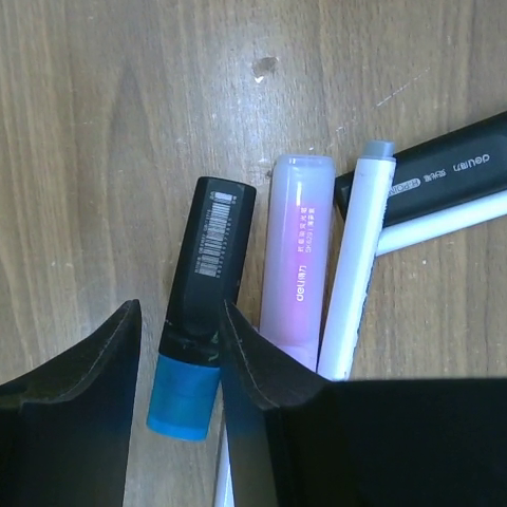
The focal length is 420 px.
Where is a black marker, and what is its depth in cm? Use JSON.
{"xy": [209, 268], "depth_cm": 16.2}
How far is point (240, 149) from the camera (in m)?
0.17
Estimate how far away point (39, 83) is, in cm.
17.6
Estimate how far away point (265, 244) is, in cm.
16.8
